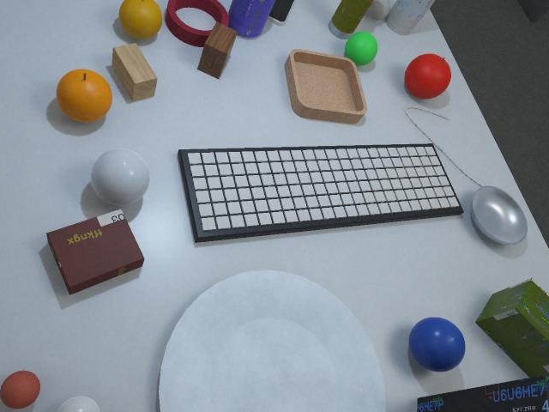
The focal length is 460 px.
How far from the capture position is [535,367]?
0.631 metres

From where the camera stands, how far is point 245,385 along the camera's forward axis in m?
0.505

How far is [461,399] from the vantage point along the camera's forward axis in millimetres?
503

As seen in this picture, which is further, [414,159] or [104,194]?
[414,159]

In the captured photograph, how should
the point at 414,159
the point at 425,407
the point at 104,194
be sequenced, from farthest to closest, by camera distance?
the point at 414,159
the point at 425,407
the point at 104,194

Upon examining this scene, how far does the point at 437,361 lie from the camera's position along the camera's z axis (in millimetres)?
552

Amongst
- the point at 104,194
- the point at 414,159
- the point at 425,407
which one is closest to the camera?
the point at 104,194

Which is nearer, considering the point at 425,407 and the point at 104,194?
the point at 104,194

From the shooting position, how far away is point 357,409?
530 mm

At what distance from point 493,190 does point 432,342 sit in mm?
335

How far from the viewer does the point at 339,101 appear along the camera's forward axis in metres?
0.769

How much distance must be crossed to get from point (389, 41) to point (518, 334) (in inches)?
22.51

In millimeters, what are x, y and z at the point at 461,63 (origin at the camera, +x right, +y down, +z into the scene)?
(1048, -800, 2633)

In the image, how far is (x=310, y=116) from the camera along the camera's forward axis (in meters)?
0.725

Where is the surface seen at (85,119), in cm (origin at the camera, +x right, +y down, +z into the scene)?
(-23.4, -10.7, 56.2)

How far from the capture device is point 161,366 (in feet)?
1.553

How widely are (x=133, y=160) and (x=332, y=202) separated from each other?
10.94 inches

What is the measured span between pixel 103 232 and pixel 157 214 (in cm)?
7.8

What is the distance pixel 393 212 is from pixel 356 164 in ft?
0.294

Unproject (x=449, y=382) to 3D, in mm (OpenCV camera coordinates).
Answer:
(224, 227, 600)

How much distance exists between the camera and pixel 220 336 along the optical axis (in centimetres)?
51.8

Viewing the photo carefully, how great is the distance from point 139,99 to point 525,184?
222.4cm
